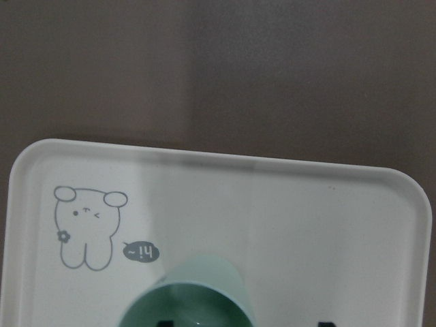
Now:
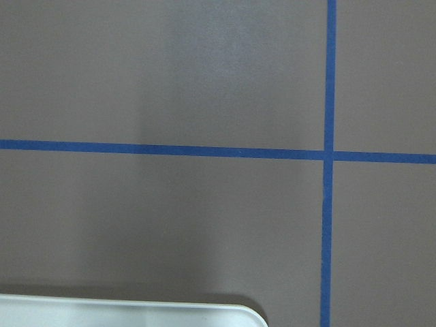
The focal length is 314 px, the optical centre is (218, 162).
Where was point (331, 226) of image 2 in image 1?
out of view
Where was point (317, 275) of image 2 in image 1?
out of view
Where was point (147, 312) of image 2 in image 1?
[250, 177]
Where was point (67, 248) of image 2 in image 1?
[147, 95]
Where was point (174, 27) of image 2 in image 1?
out of view
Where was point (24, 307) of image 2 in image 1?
[95, 164]
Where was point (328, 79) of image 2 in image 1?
out of view
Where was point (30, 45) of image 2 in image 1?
out of view
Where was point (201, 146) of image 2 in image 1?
out of view
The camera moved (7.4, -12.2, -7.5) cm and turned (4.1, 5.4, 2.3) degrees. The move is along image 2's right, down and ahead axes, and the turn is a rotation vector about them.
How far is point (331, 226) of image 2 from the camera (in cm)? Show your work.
Match in image 1: out of view, so can't triangulate
Estimated depth ≈ 32.9 cm
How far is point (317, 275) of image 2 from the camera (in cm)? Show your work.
Match in image 1: out of view, so can't triangulate
Estimated depth ≈ 32.5 cm
